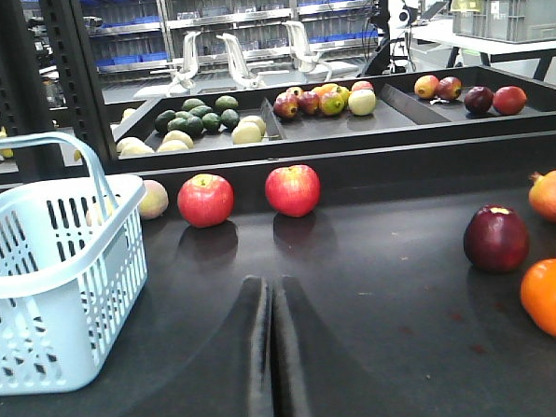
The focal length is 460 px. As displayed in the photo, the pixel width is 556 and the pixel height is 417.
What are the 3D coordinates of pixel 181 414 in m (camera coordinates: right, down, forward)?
(-0.013, 0.027, 0.062)

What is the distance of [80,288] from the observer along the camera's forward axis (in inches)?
17.94

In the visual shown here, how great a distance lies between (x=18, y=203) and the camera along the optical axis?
24.60 inches

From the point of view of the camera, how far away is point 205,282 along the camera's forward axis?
2.154ft

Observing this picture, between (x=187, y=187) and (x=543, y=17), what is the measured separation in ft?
6.350

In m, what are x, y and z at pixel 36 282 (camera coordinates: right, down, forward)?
(-0.208, 0.063, 0.399)

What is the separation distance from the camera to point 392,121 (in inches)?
52.76

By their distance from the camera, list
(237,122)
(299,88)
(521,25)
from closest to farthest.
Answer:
(237,122) < (299,88) < (521,25)

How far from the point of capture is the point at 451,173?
3.006 ft

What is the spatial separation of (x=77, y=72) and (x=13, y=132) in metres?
0.184

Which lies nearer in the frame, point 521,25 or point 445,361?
point 445,361

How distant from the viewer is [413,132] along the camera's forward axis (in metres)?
0.994

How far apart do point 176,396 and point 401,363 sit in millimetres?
452

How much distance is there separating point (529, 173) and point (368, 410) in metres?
0.962

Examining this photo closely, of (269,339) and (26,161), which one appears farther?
(26,161)

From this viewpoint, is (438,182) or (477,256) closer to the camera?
(477,256)

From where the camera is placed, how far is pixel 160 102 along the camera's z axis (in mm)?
1610

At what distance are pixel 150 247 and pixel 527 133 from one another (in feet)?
2.408

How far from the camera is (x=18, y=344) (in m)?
0.447

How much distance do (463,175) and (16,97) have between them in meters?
0.882

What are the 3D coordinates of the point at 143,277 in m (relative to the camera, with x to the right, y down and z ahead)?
(-0.188, 0.096, 0.643)

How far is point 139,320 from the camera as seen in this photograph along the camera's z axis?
586 millimetres

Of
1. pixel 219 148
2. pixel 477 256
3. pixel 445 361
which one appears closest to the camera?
pixel 445 361
